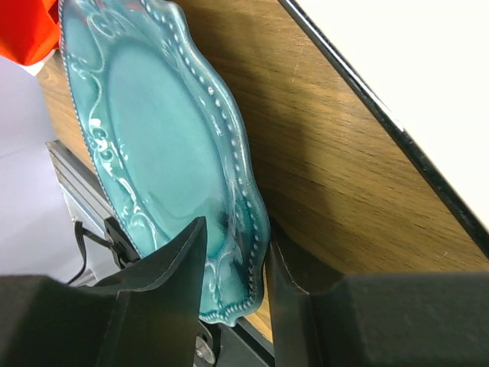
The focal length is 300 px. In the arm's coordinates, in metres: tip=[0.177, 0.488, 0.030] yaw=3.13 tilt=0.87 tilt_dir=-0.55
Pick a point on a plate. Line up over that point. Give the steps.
Plate: pixel (160, 120)
Going straight down, the gripper lands at: (234, 224)
Offset right in the picture ≈ -0.057 m
Offset up in the picture ≈ 0.042 m
Picture right, in the arm's axes = (cos(yaw), sin(yaw)) = (cos(3.13), sin(3.13)) = (-1.000, 0.012)
Picture up, in the arm's axes = (-sin(yaw), cos(yaw)) = (-0.012, -1.000)
Move = offset right × picture right + offset up × picture up = -0.057 × (-1.000, 0.012) + 0.042 × (-0.012, -1.000) = (0.056, -0.043) m
New position = tip + move = (0.177, 0.488) + (0.056, -0.043) = (0.233, 0.445) m
Distance to move = √(0.056² + (-0.043)²) = 0.071 m
Lined up before moving (within 0.02 m)? 0.071 ≥ 0.02, so no
